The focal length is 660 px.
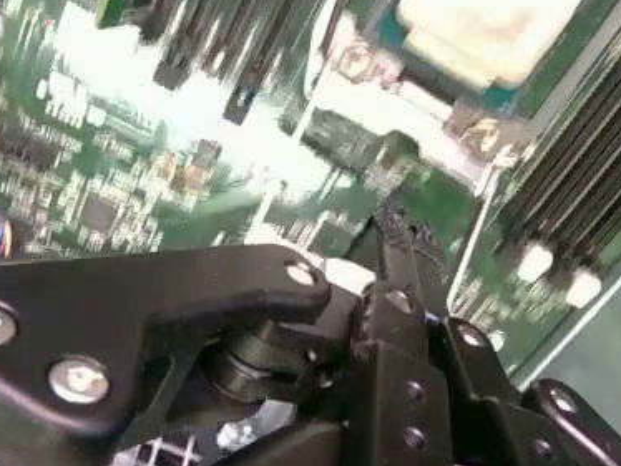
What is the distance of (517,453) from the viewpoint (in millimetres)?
86

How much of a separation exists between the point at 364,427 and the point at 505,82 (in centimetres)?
13.9

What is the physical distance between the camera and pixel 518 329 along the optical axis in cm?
23.9

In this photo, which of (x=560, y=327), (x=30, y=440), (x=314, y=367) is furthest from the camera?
(x=560, y=327)

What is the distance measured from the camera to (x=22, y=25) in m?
0.197

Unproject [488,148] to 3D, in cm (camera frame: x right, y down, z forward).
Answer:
(5.5, -2.6, 20.2)

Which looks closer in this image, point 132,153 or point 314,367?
point 314,367

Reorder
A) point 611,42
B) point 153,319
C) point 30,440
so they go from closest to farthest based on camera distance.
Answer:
point 30,440 < point 153,319 < point 611,42

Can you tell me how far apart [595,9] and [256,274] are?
13.6 cm

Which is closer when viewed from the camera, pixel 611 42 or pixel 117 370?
pixel 117 370

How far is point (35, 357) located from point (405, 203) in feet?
0.530

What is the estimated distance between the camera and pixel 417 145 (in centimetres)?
20.8

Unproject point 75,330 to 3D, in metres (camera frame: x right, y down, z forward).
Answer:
(-0.027, 0.011, 0.076)

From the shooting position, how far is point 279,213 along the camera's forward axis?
222 mm

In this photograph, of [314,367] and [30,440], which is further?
[314,367]

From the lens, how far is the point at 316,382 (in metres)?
0.114

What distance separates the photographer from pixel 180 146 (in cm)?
21.2

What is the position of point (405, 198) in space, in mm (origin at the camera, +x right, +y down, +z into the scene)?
(31, -11, 217)

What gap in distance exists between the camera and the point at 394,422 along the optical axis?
0.081 meters

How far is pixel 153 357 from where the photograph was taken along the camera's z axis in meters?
0.089

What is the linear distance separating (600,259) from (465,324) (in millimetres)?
106

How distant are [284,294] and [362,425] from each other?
0.033 meters

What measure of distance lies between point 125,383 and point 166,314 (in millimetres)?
17
